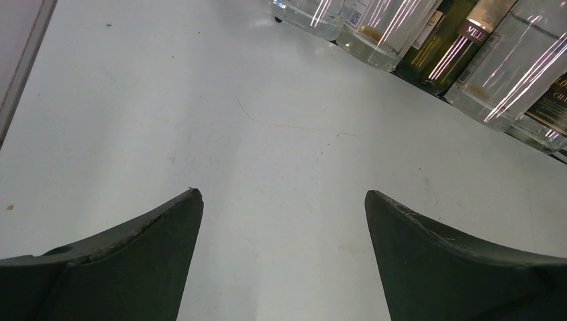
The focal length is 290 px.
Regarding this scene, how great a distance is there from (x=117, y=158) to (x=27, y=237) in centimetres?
11.4

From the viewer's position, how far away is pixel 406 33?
1.062 feet

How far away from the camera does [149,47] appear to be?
0.350 m

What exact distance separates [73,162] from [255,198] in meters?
0.202

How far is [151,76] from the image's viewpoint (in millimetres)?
344

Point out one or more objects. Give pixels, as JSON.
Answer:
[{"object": "bottle bases", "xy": [428, 47]}]

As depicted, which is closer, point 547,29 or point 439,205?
point 547,29

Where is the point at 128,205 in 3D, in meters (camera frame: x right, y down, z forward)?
(-0.171, 0.049, 0.312)

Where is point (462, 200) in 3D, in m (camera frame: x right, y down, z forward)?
(0.243, 0.054, 0.392)

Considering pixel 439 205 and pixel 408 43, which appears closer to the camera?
pixel 408 43

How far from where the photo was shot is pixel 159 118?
13.23 inches

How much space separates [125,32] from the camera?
34.8cm

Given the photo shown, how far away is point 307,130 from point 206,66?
15.0 cm

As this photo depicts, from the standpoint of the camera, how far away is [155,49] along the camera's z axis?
35.1 cm

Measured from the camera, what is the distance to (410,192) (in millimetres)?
379

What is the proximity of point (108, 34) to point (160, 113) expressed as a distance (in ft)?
0.386

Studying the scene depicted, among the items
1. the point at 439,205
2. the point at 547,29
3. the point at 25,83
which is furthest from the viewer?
the point at 439,205

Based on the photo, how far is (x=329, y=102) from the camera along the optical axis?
382mm
